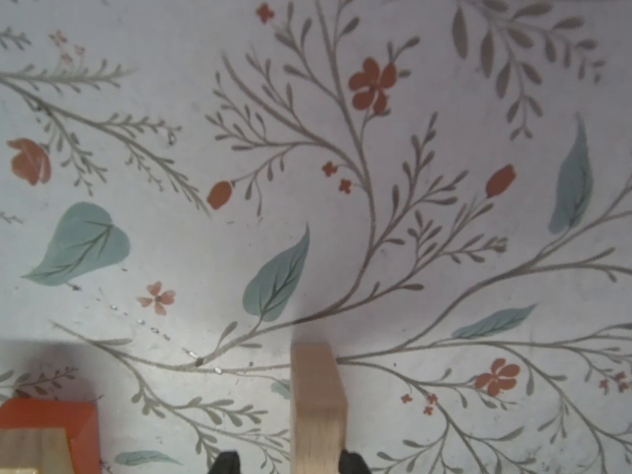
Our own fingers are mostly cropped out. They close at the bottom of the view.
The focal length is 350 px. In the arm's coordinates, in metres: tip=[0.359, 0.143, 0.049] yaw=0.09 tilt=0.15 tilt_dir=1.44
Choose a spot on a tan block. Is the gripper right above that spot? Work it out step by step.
Tan block: at (317, 445)
Where the gripper would land: (283, 390)
Error right in the image ≈ 0.008 m
Error up in the image ≈ 0.004 m
Image right, in the arm's axes = (cos(yaw), sin(yaw)) = (cos(0.09), sin(0.09)) = (0.996, 0.090)
Image up, in the arm's axes = (-sin(yaw), cos(yaw)) = (-0.090, 0.996)
Move = error right · image right + error up · image up = 0.008 · (0.996, 0.090) + 0.004 · (-0.090, 0.996) = (0.008, 0.005) m
Target = tip + move = (0.359, 0.143) + (0.008, 0.005) = (0.367, 0.148) m
Length of the move = √(0.008² + 0.005²) = 0.009 m
Lined up (within 0.02 m)? 0.009 < 0.02, so yes
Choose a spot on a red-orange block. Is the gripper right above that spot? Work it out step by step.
Red-orange block: at (49, 422)
Where the gripper would land: (283, 390)
Error right in the image ≈ -0.077 m
Error up in the image ≈ -0.002 m
Image right, in the arm's axes = (cos(yaw), sin(yaw)) = (cos(0.09), sin(0.09)) = (0.996, 0.090)
Image up, in the arm's axes = (-sin(yaw), cos(yaw)) = (-0.090, 0.996)
Move = error right · image right + error up · image up = -0.077 · (0.996, 0.090) + (-0.002) · (-0.090, 0.996) = (-0.077, -0.009) m
Target = tip + move = (0.359, 0.143) + (-0.077, -0.009) = (0.282, 0.134) m
Length of the move = √((-0.077)² + (-0.009)²) = 0.078 m
Lined up (within 0.02 m)? 0.078 ≥ 0.02, so no
